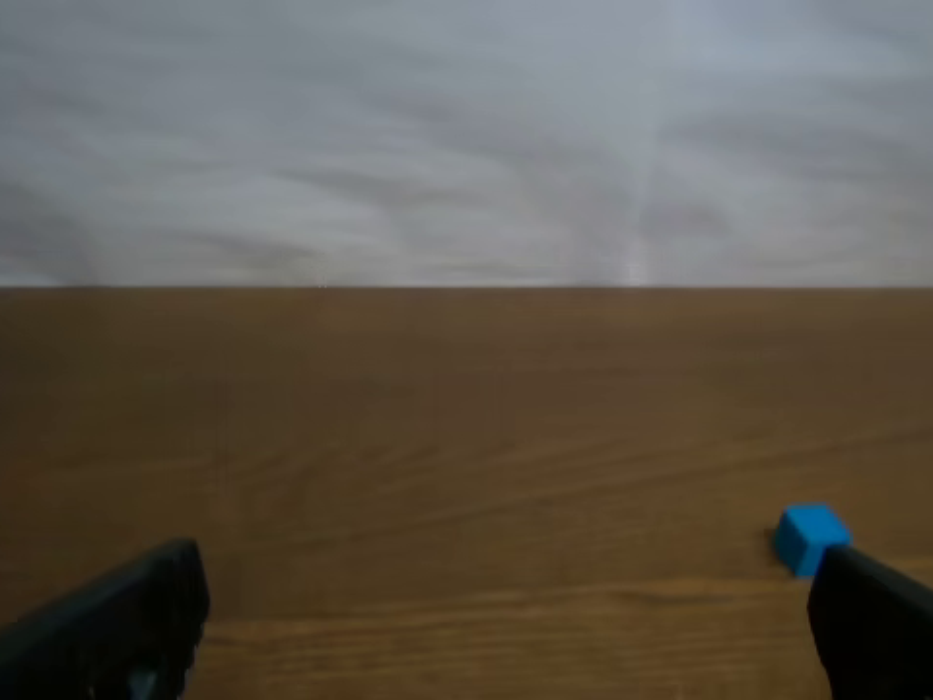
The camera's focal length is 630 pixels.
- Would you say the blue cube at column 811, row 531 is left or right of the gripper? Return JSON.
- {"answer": "right"}
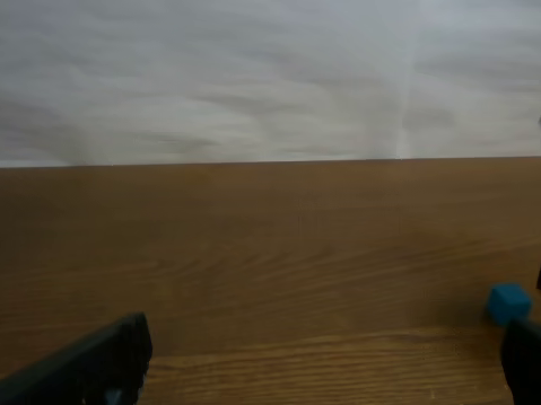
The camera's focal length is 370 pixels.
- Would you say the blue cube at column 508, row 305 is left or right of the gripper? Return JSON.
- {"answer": "right"}
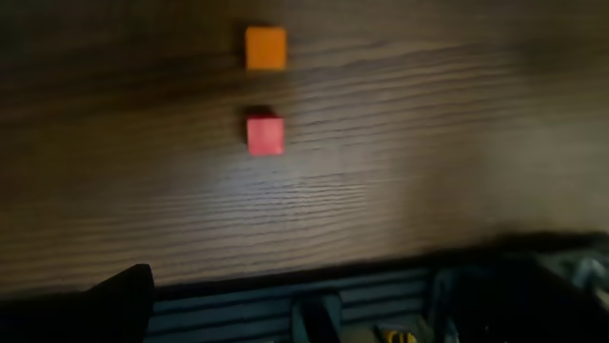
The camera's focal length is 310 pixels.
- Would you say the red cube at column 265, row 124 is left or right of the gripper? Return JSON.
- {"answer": "left"}
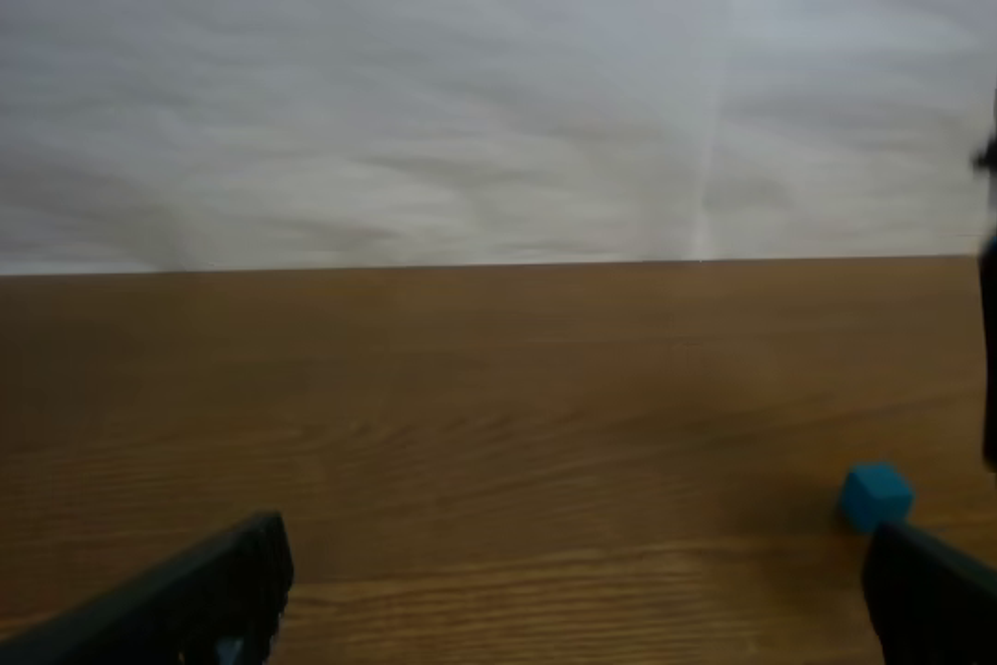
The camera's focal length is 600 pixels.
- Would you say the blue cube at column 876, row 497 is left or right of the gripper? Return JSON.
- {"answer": "right"}
